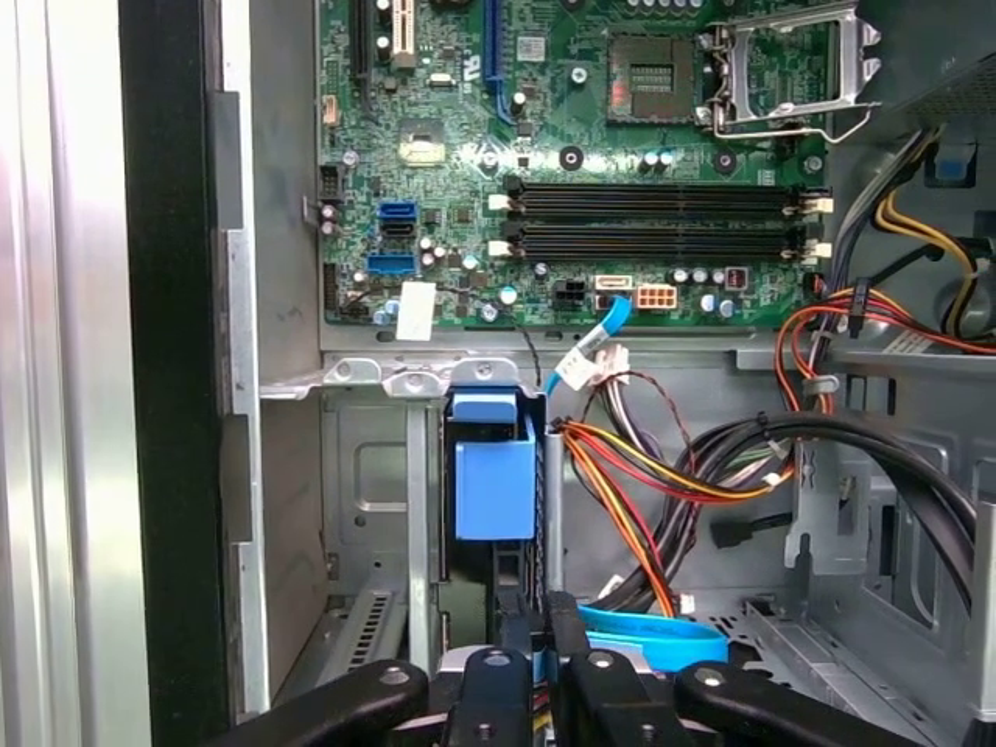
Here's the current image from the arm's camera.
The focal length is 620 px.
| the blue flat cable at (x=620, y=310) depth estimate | 25 cm. |
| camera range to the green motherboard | 29 cm. |
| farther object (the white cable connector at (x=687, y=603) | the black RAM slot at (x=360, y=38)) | The white cable connector. |
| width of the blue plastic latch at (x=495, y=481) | 2 cm. |
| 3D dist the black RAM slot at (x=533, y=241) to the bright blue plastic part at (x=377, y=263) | 7 cm. |
